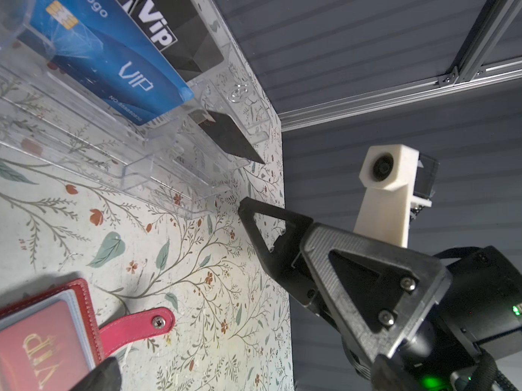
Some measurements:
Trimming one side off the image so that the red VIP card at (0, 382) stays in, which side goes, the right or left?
right

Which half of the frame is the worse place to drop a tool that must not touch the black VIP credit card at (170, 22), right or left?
left

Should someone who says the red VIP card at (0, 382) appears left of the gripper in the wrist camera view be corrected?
no

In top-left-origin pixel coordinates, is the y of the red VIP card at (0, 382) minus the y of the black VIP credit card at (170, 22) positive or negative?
positive

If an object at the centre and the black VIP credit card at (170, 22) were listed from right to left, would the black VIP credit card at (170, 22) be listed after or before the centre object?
after

